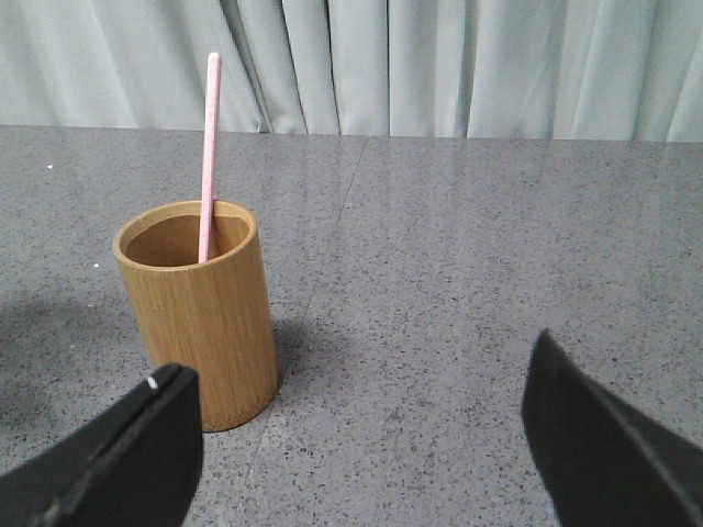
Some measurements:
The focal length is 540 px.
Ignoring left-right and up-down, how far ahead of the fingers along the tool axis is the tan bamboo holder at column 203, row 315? Approx. 17.4 centimeters.
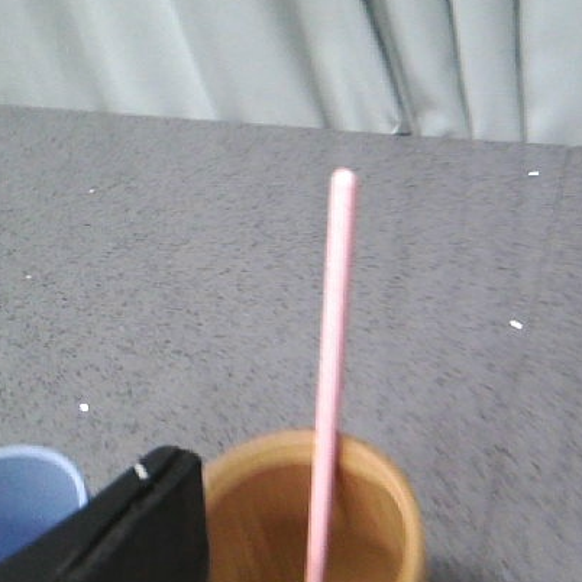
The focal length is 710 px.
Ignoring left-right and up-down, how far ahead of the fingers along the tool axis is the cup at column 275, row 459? Approx. 11.4 centimeters.
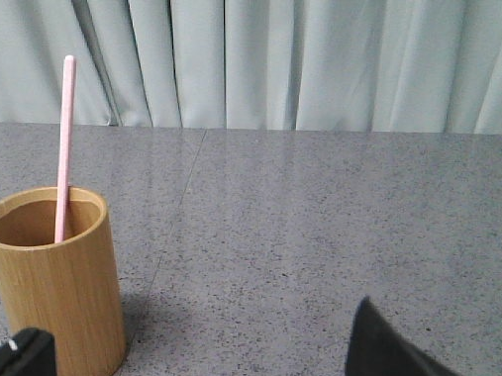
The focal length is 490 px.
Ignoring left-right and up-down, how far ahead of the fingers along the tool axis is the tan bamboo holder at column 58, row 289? Approx. 17.4 centimeters.
